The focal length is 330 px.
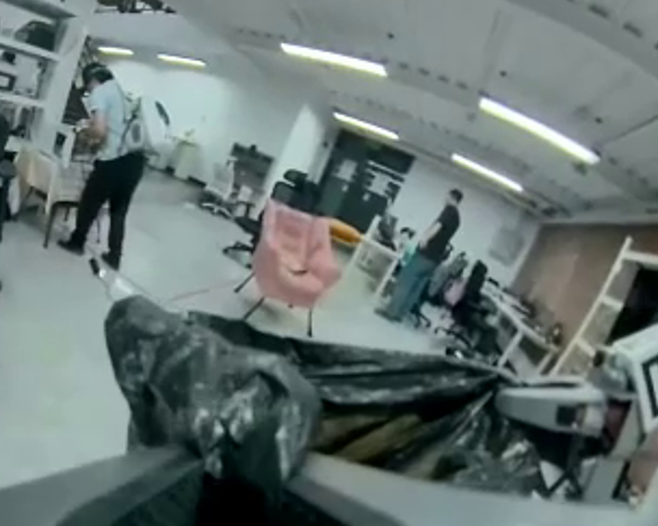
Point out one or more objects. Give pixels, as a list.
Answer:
- crinkled bag [224,401]

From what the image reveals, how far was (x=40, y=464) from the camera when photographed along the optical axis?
2.192 ft

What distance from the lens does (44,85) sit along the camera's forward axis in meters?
2.077

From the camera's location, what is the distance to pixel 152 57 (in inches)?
191.76

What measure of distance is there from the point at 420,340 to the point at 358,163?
316.7cm

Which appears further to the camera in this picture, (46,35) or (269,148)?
(269,148)

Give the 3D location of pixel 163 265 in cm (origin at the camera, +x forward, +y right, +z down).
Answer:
(256.1, -141.1, 0.6)

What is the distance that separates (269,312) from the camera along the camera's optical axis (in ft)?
9.008

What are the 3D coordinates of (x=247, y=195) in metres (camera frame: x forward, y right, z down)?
(5.338, -1.317, -1.149)

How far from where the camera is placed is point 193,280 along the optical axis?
2.591 m

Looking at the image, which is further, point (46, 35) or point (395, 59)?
point (395, 59)

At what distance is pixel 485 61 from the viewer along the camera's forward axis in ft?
9.978

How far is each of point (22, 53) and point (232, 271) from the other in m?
2.823

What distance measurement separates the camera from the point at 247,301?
272.7cm

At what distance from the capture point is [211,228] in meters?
4.393

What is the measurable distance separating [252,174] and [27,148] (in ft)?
12.567

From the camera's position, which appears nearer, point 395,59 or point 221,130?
point 395,59

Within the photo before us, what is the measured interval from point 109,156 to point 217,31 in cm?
335.8
